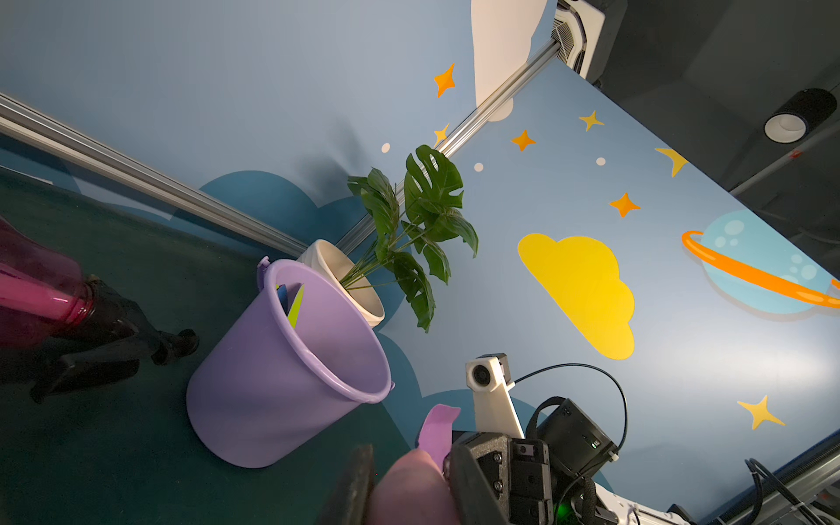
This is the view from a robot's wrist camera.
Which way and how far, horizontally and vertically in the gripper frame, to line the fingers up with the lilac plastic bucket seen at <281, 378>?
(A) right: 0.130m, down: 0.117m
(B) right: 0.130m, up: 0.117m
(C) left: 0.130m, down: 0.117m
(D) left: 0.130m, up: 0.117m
C
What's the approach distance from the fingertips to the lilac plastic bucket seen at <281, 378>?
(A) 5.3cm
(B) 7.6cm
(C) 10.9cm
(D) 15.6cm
D
